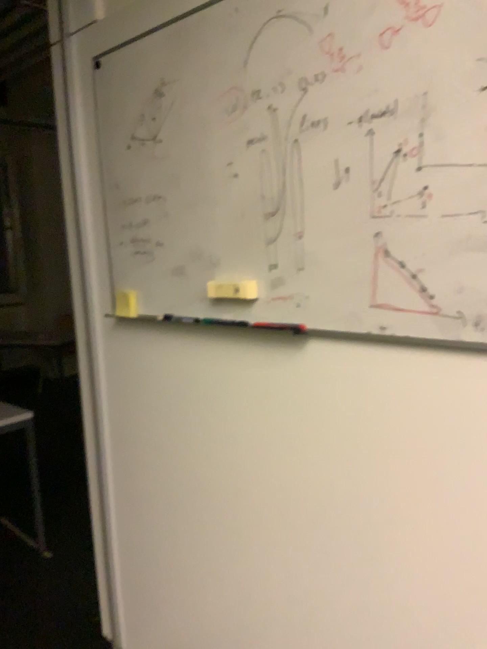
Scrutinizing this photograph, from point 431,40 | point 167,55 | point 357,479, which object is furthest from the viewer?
point 167,55

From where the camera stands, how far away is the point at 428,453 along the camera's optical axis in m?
1.05

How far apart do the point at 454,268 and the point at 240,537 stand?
91 cm

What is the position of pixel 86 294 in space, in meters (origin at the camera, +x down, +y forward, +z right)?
(-0.07, 1.73, -0.50)

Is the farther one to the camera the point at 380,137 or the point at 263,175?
the point at 263,175

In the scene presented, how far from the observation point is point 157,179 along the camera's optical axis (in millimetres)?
1465

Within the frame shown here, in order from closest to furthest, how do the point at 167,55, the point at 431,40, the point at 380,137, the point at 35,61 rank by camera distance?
1. the point at 431,40
2. the point at 380,137
3. the point at 167,55
4. the point at 35,61

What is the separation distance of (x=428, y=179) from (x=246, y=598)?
1.17m

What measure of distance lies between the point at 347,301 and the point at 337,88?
417 mm

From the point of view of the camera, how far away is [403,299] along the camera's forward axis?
1.03m

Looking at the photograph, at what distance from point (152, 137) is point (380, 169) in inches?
27.3

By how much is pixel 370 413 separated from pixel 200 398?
1.72ft

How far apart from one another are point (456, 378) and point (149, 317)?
2.90 ft

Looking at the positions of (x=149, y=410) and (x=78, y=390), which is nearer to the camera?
(x=149, y=410)

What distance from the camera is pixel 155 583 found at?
176 centimetres

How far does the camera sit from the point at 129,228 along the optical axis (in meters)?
1.59

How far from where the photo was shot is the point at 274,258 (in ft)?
4.02

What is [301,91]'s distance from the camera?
3.67 feet

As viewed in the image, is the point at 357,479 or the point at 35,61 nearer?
the point at 357,479

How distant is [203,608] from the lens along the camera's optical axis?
1614 mm

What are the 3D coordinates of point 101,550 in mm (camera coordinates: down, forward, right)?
(823, 1931, -498)

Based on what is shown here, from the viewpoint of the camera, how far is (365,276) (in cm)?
108

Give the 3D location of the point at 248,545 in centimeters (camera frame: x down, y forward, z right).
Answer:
(60, 144, 2)
